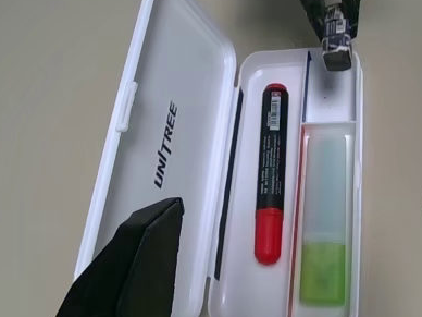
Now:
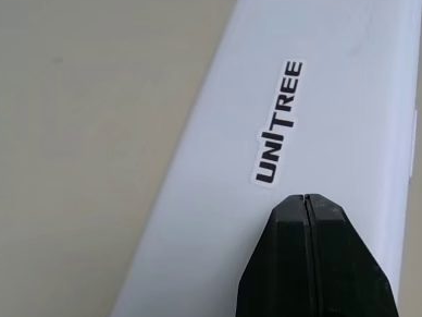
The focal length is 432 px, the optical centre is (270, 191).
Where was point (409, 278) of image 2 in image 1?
[371, 224]
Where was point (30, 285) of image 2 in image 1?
hidden
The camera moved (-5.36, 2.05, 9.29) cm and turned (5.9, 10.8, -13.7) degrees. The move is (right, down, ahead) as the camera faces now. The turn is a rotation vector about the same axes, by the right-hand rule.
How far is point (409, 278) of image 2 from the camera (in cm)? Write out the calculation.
Match in image 1: (371, 224)
Lens distortion: small
Without the rotation = (371, 224) rotated by (-5.9, -10.8, 13.7) degrees = (274, 281)
Disparity in x = 274 - 409 = -135 px
Pixels from centre = 274 - 270 = 4 px
Depth = (focal length × move right - pixels from centre × move ahead) / disparity = (432 × (-5.36) - 4 × 9.29) / (-135) = (-2315.52 - 37.16) / (-135) = -2352.68 / (-135) = 17.4 cm
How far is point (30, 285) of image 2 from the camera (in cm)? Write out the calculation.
Match in image 1: hidden, so can't triangulate
Estimated depth ≈ 16.0 cm
